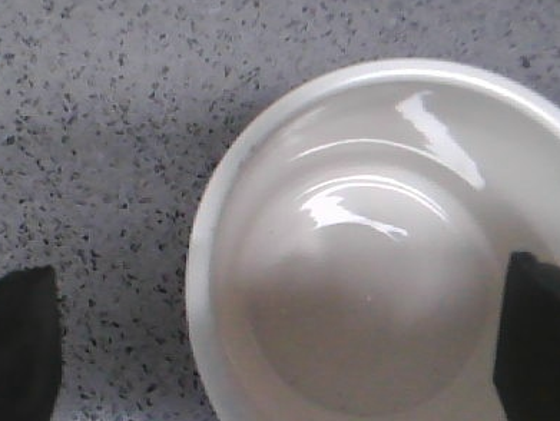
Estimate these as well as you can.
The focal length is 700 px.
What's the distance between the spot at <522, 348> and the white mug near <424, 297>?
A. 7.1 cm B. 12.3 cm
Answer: B
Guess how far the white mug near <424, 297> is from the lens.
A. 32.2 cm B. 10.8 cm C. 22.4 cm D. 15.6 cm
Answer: C
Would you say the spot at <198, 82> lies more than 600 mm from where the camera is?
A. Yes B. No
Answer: B
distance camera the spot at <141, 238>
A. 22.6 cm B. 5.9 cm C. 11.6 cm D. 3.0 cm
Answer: A
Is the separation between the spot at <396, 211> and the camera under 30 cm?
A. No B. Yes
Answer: B
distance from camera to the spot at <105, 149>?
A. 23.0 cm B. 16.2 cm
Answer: A
